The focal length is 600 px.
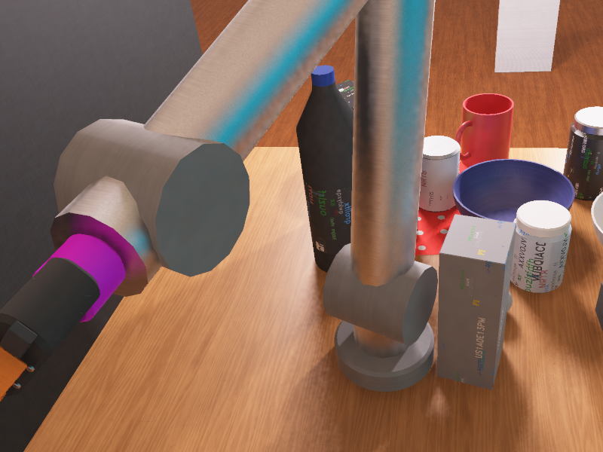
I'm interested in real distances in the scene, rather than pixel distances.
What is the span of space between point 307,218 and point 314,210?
0.612ft

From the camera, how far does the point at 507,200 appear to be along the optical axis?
39.31 inches

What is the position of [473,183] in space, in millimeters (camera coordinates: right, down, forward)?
(287, -71, 997)

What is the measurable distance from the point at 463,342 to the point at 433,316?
13.7 cm

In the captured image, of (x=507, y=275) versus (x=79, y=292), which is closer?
(x=79, y=292)

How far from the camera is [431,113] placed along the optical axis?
282.3cm

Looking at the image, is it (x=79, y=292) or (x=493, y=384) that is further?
(x=493, y=384)

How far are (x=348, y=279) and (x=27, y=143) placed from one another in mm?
415

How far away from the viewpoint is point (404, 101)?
57.2 cm

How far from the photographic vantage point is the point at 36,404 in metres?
0.750

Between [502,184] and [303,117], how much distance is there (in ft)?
1.316

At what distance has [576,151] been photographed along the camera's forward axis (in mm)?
949

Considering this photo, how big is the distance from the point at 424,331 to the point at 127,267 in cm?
46.8

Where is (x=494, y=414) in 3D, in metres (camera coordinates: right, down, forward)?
(0.223, 0.218, 0.691)

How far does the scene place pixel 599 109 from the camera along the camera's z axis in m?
0.949

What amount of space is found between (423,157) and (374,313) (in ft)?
1.210

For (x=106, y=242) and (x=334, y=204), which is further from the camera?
(x=334, y=204)

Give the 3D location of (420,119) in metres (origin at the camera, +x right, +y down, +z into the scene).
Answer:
(0.118, -0.106, 0.593)

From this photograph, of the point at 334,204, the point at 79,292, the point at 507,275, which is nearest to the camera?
the point at 79,292

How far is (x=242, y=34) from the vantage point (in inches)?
17.31

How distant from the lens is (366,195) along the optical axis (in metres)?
0.627

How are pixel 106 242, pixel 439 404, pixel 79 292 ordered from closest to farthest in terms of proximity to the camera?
pixel 79 292 < pixel 106 242 < pixel 439 404

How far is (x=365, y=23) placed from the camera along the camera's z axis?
553 millimetres
